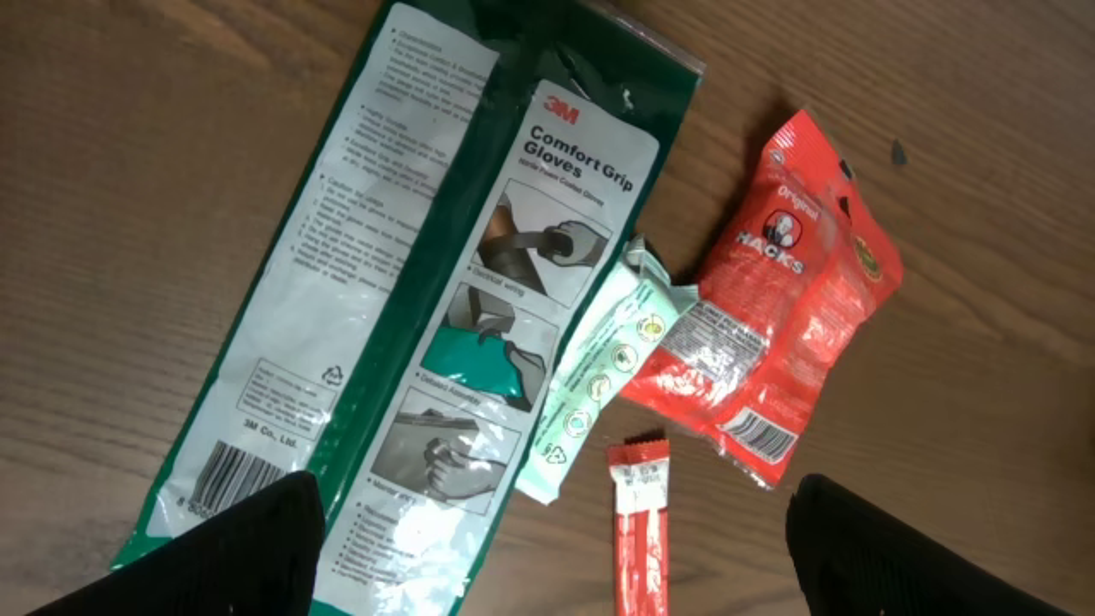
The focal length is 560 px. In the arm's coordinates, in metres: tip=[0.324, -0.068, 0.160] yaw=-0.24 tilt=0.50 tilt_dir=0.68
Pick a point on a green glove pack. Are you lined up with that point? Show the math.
Green glove pack: pixel (500, 130)
Where the gripper would land: (442, 369)
Gap right in the picture ~ 0.024 m
Gap up in the picture ~ 0.099 m
Picture right, in the arm's axes = (cos(yaw), sin(yaw)) = (cos(-0.24), sin(-0.24)) = (0.971, -0.238)
Picture up, in the arm's axes = (-sin(yaw), cos(yaw)) = (0.238, 0.971)
Move = gap right * picture right + gap up * picture up = 0.024 * (0.971, -0.238) + 0.099 * (0.238, 0.971) = (0.047, 0.090) m
New position = tip + move = (0.324, -0.068) + (0.047, 0.090) = (0.371, 0.022) m
Length of the move = sqrt(0.047**2 + 0.090**2) = 0.102 m
Lined up (within 0.02 m)? 0.102 >= 0.02, so no
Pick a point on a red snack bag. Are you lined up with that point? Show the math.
Red snack bag: pixel (799, 272)
Where the gripper would land: (442, 369)
Gap right in the picture ~ 0.164 m
Gap up in the picture ~ 0.040 m
Picture right, in the arm's axes = (cos(yaw), sin(yaw)) = (cos(-0.24), sin(-0.24)) = (0.971, -0.238)
Picture up, in the arm's axes = (-sin(yaw), cos(yaw)) = (0.238, 0.971)
Move = gap right * picture right + gap up * picture up = 0.164 * (0.971, -0.238) + 0.040 * (0.238, 0.971) = (0.169, 0.000) m
New position = tip + move = (0.324, -0.068) + (0.169, 0.000) = (0.493, -0.068) m
Length of the move = sqrt(0.169**2 + 0.000**2) = 0.169 m
Lined up (within 0.02 m)? 0.169 >= 0.02, so no
